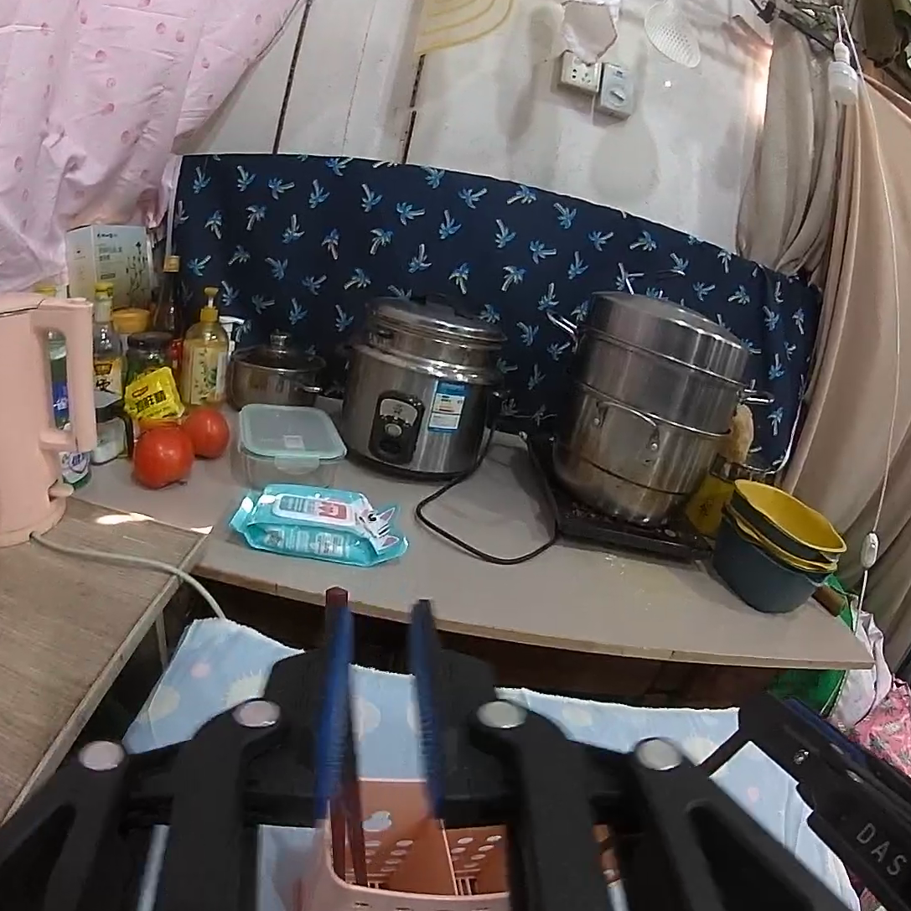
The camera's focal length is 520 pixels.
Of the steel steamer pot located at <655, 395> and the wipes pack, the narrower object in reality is the wipes pack.
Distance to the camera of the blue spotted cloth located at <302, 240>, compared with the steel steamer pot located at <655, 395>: farther.
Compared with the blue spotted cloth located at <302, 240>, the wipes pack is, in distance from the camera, closer.
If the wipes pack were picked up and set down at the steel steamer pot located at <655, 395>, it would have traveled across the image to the right.
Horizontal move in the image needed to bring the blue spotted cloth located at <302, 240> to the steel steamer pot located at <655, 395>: right.
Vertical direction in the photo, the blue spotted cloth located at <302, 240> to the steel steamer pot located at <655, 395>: down.
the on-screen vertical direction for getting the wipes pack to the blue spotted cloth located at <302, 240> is up
